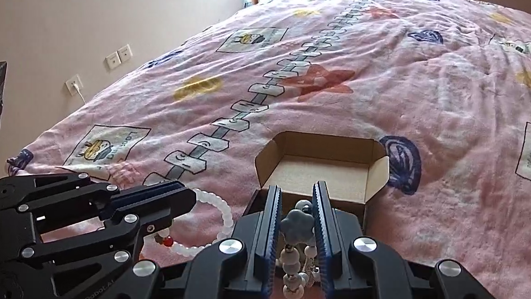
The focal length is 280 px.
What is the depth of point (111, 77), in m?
1.439
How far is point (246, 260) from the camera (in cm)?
7.8
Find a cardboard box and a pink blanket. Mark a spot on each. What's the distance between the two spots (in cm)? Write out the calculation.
Cardboard box: at (352, 167), depth ≈ 41.2 cm
Pink blanket: at (514, 127), depth ≈ 42.3 cm
Difference in the image plane ≈ 34.8 cm
Depth difference = 42.3 - 41.2 = 1.1 cm
Distance = √(difference in the image plane² + depth difference²) = √(34.8² + 1.1²) = 34.8 cm
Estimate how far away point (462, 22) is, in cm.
88.4
